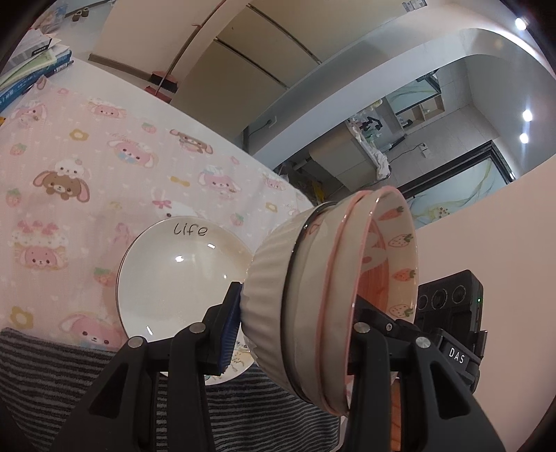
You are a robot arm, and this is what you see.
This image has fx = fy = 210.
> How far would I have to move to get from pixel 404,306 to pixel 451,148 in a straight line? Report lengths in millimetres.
around 2312 millimetres
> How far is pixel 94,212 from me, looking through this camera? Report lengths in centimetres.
around 19 centimetres
